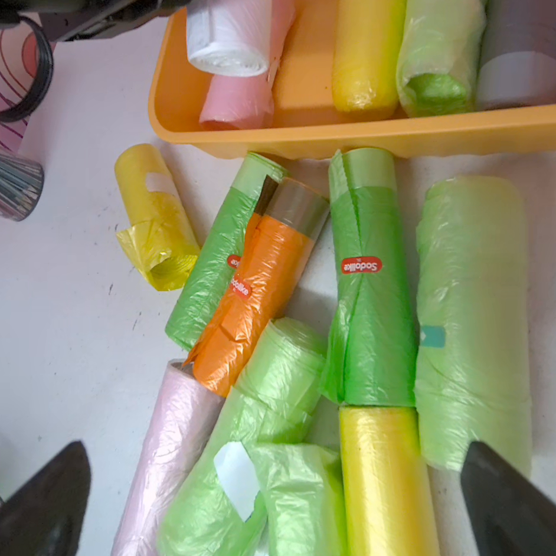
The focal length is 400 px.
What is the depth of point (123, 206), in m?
0.445
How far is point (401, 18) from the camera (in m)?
0.268
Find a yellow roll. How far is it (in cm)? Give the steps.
Location: (393, 540)
Endpoints: (346, 504), (430, 496)
Apparent size = sqrt((430 - 346)^2 + (504 - 496)^2) = 84 px
Real size ≈ 4.4 cm
Distance = focal length * real size / apparent size = 400 * 4.4 / 84 = 21.0 cm
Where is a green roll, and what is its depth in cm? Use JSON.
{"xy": [472, 370], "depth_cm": 18.9}
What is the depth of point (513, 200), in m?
0.208
